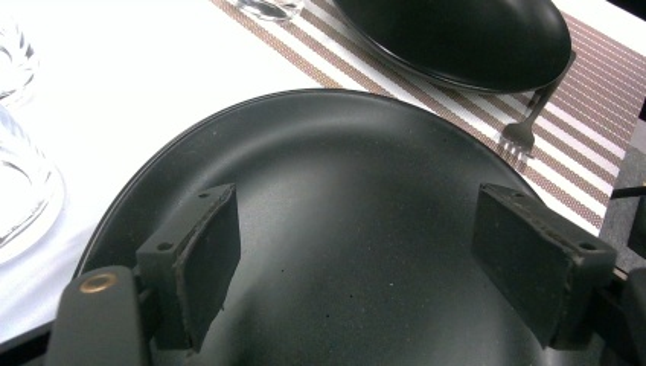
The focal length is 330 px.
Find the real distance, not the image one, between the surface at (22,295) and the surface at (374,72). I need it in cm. 23.6 cm.
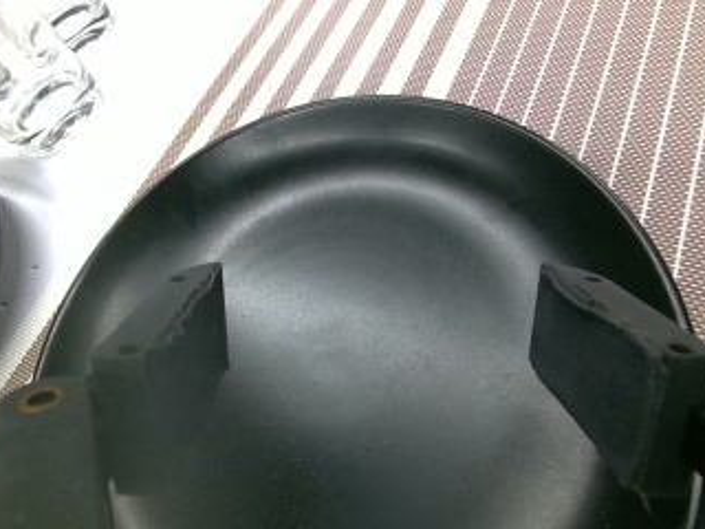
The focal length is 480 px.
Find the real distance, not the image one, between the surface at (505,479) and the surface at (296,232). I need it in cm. 11.7 cm.
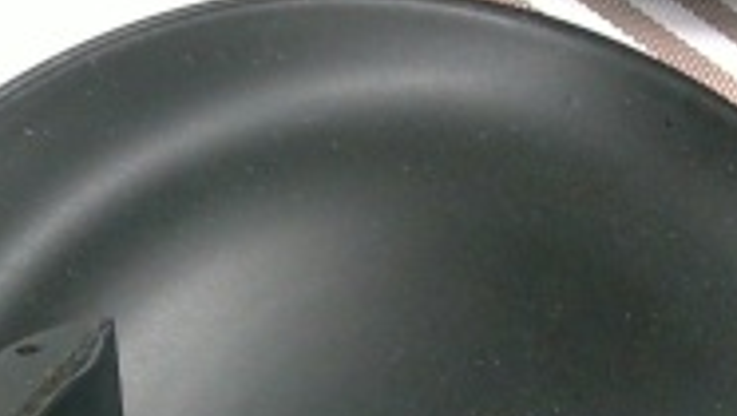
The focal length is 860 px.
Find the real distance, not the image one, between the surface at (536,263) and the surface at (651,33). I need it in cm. 9.9 cm.
